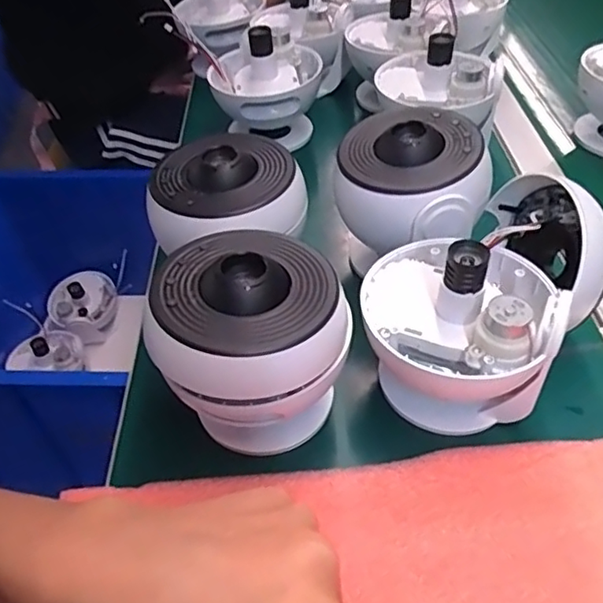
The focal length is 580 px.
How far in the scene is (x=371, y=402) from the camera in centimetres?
40.5

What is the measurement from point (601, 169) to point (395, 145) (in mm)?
281

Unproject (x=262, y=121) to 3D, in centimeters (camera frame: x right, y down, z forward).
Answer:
(-4.0, -18.3, 59.1)

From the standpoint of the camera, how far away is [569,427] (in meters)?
0.38

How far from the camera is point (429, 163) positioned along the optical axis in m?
0.41

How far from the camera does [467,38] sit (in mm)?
666

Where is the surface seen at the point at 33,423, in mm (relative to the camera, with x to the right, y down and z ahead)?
(-305, 138, 662)

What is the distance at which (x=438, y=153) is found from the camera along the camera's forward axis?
41.1 centimetres

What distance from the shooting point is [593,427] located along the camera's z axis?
1.239ft

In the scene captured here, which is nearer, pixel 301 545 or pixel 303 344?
pixel 301 545

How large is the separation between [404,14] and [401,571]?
543 millimetres

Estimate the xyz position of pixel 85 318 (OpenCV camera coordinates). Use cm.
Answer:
(-37.1, 2.9, 99.8)

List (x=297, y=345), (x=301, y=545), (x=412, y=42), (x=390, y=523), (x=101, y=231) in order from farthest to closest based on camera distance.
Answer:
1. (x=101, y=231)
2. (x=412, y=42)
3. (x=390, y=523)
4. (x=297, y=345)
5. (x=301, y=545)

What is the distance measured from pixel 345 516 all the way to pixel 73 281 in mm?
813

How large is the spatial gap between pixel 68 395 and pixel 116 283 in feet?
1.35

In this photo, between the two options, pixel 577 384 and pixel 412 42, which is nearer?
pixel 577 384

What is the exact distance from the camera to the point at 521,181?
42.0 centimetres

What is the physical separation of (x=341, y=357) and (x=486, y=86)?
33.4cm

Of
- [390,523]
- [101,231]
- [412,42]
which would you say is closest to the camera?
[390,523]

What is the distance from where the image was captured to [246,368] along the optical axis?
0.958 ft

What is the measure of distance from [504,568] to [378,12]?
0.60 metres

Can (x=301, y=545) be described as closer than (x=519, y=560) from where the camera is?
Yes

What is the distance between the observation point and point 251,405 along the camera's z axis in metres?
0.31
